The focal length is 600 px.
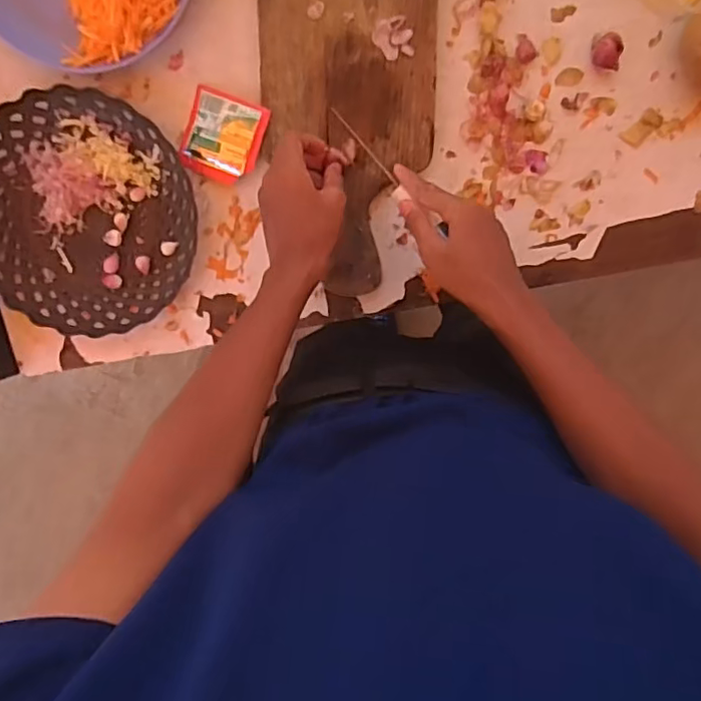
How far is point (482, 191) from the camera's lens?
601 millimetres

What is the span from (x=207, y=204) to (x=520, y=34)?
1.142ft

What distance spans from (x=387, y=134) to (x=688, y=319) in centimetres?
108.7

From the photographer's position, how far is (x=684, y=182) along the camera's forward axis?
0.59m

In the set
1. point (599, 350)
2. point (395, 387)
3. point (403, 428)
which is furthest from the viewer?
point (599, 350)

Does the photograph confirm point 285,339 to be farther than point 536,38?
No

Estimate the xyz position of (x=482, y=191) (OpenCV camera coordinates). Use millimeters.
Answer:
(134, -159, 601)

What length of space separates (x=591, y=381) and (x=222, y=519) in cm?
26.9

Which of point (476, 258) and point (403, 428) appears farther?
point (476, 258)

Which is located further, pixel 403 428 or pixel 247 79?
pixel 247 79

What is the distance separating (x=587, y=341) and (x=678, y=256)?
831 mm

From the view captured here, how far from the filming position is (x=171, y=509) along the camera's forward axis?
0.34 m

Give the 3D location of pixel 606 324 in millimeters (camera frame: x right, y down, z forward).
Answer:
(608, -60, 1384)

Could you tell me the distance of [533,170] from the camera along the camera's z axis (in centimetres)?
59.9

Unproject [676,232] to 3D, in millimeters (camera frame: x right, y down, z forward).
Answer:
(338, -122, 606)

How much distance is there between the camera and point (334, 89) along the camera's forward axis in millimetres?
591

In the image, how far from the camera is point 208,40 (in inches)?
23.59

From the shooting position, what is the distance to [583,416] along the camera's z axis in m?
0.41

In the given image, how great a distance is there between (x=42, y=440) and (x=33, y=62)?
3.785 ft

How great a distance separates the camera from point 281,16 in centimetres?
57.5

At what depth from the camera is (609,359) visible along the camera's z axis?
142.7 centimetres

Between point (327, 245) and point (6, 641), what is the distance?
374 millimetres

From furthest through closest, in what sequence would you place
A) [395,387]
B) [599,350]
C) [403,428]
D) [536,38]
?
[599,350] → [536,38] → [395,387] → [403,428]
